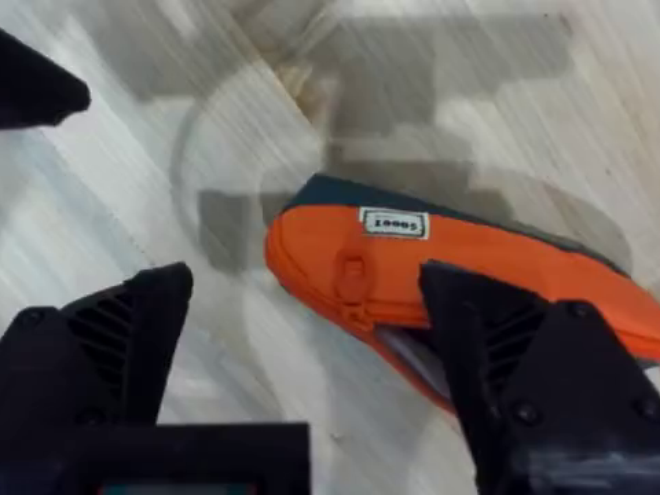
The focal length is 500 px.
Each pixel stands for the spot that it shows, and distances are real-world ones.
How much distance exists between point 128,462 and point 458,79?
256 millimetres

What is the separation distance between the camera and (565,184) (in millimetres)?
306

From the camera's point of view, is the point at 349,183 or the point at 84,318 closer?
the point at 84,318

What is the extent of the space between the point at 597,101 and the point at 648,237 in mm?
91

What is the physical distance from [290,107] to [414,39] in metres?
0.078

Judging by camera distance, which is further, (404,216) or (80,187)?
(80,187)

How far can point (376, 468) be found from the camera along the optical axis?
0.381 metres

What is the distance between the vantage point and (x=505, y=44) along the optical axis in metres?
0.280

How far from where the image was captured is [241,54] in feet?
0.930

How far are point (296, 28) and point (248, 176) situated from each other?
9.0 cm

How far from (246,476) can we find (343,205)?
0.622ft

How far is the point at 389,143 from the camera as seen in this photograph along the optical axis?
0.299 m

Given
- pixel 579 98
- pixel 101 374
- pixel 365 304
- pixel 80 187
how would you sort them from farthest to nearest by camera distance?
pixel 80 187, pixel 579 98, pixel 365 304, pixel 101 374

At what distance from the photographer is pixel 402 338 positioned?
0.232 m

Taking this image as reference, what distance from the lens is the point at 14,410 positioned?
13.2 cm

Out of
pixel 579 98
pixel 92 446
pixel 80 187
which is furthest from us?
pixel 80 187

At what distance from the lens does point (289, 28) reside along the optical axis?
0.914 ft

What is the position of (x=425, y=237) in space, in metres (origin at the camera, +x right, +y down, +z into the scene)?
(0.049, -0.005, 0.263)

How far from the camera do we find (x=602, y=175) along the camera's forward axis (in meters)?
0.304

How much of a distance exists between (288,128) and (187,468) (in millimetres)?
225

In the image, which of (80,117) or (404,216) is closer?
(404,216)

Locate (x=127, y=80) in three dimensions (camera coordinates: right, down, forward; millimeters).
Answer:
(-120, -99, 289)

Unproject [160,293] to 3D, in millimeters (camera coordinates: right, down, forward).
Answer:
(-65, 18, 189)
